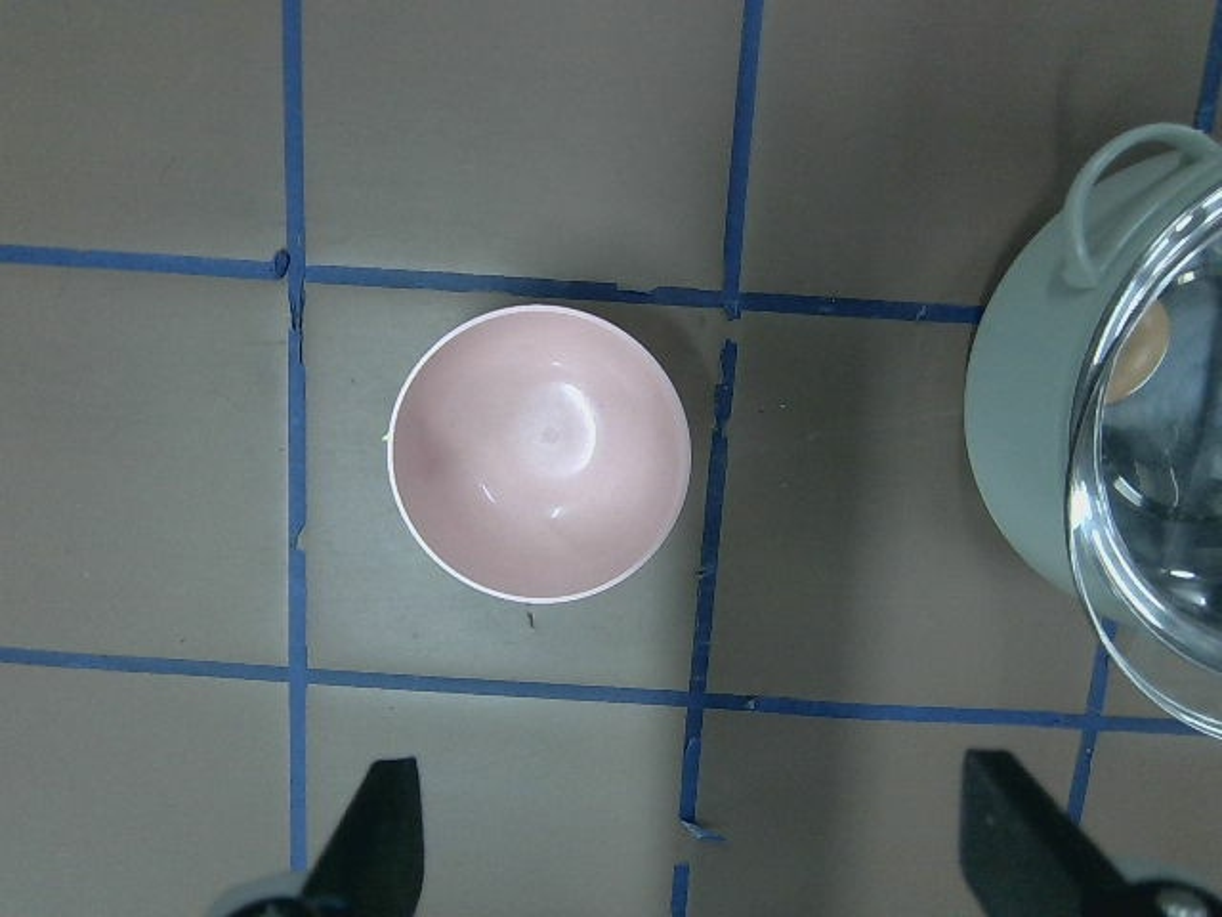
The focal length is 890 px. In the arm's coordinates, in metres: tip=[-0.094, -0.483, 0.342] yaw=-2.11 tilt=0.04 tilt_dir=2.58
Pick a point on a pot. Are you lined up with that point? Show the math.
Pot: pixel (1093, 402)
Going straight down, the gripper lands at: (644, 483)
Gap right in the image ≈ 0.183 m
Gap up in the image ≈ 0.047 m
Image right, in the arm's axes = (cos(yaw), sin(yaw)) = (cos(-2.11), sin(-2.11)) = (-0.513, -0.858)
Image up, in the arm's axes = (-sin(yaw), cos(yaw)) = (0.858, -0.513)
Move = gap right × image right + gap up × image up = 0.183 × (-0.513, -0.858) + 0.047 × (0.858, -0.513) = (-0.054, -0.181) m
Target = tip + move = (-0.094, -0.483) + (-0.054, -0.181) = (-0.148, -0.664) m
Length of the move = √((-0.054)² + (-0.181)²) = 0.189 m
Lined up (within 0.02 m)? 0.189 ≥ 0.02, so no
